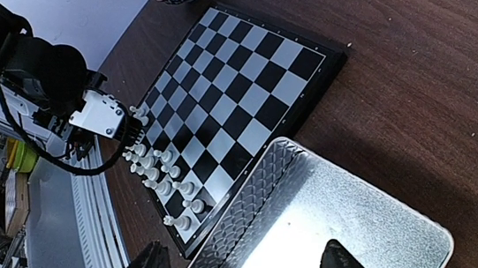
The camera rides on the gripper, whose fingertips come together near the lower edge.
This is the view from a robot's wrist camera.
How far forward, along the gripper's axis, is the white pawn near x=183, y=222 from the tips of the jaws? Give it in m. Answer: 0.169
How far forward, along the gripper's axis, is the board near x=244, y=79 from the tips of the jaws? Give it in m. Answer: 0.271
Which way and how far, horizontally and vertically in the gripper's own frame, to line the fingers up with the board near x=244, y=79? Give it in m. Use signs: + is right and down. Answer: [0.005, 0.040]
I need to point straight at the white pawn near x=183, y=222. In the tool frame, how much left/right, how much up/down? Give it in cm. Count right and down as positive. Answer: [-6.4, 17.3]
